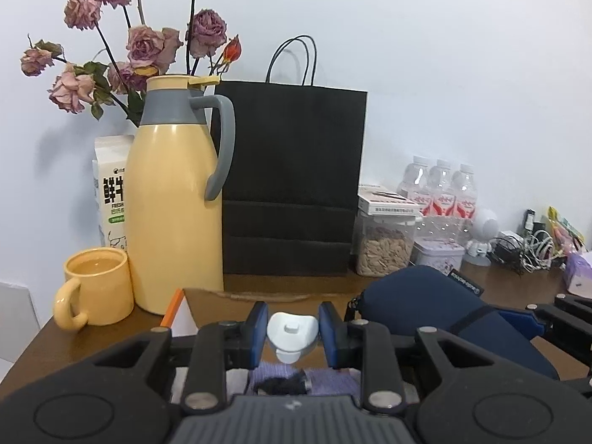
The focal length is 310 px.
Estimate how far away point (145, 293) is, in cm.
38.5
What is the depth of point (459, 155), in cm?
64.1
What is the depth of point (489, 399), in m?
0.052
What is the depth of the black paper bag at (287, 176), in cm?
53.1
